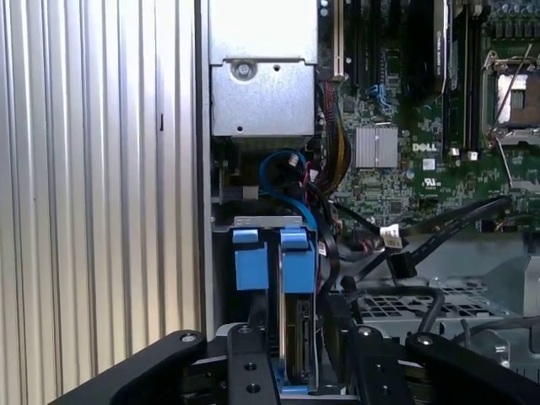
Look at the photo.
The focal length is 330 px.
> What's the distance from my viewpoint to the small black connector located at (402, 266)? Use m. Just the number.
0.185
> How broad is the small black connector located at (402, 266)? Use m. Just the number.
0.014
